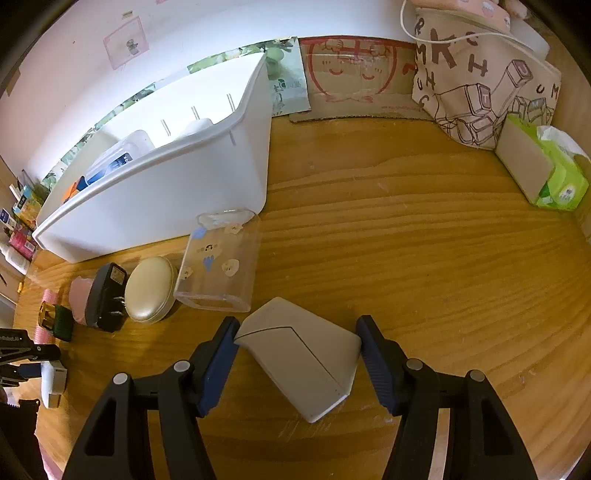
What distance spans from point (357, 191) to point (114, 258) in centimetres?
24.4

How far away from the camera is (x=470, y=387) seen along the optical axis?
0.053 meters

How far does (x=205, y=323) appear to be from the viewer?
0.450ft

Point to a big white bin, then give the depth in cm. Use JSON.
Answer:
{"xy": [155, 199], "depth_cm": 12.5}

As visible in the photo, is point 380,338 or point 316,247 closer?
point 380,338

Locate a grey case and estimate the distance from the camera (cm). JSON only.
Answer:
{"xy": [307, 354], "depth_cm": 9.6}

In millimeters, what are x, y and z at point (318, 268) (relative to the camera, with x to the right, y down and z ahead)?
(12, 5, 145)

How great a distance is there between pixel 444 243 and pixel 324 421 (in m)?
0.139

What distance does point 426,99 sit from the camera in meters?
0.215

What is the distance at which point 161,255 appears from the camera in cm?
16.9

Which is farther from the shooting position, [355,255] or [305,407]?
[355,255]

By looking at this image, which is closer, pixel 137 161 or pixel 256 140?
pixel 137 161

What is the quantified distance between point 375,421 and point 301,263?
0.108 metres

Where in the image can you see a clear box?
(218, 266)

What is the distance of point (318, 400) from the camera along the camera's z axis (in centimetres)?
8.4

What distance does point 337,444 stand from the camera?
0.303 feet

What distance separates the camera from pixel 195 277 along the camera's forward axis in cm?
12.1

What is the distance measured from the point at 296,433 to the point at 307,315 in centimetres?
6.9

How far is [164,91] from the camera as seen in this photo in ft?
0.726

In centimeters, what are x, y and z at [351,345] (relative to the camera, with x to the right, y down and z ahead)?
(2.4, 3.9, 9.9)
